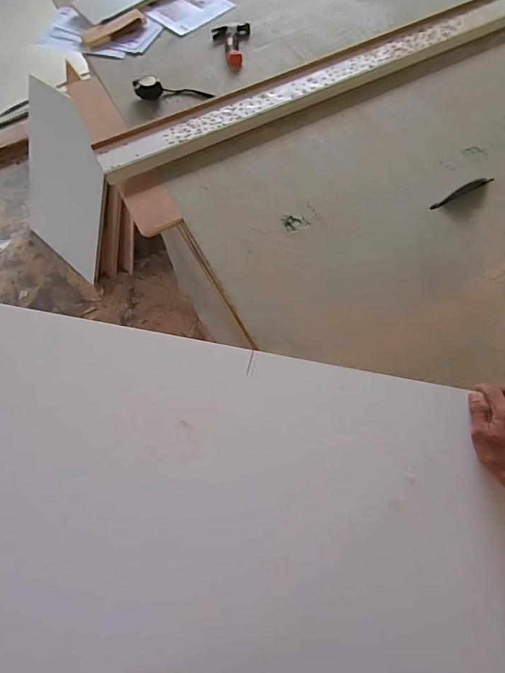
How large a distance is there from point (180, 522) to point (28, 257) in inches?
61.57

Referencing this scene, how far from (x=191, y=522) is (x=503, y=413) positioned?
472 millimetres

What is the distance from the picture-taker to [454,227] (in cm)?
80.7

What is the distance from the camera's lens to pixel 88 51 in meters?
1.099

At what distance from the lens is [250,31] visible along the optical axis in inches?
43.26

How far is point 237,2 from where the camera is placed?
3.812 feet

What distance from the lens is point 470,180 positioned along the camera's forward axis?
854mm

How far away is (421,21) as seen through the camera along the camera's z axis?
1.087 m

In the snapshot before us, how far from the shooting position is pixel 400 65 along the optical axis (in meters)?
1.007

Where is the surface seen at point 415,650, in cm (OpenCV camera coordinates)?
(21.4, 41.3, 56.4)

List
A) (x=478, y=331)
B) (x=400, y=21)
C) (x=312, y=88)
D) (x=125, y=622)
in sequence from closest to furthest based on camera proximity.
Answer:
(x=125, y=622)
(x=478, y=331)
(x=312, y=88)
(x=400, y=21)

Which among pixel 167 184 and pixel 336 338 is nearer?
pixel 336 338

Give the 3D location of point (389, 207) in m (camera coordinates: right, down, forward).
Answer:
(0.273, -0.258, 0.828)

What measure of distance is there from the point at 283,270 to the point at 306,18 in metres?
0.815

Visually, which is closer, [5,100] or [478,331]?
[478,331]

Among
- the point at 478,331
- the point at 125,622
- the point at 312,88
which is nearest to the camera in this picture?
the point at 125,622

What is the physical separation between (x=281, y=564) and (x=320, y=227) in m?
0.596

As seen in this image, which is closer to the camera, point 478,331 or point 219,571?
point 219,571

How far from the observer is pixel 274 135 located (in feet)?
3.083

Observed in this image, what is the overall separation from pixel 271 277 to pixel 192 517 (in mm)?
432

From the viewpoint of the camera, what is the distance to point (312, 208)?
836 millimetres

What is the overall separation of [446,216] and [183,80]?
706mm

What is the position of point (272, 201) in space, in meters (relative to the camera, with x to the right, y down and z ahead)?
(0.042, -0.277, 0.851)
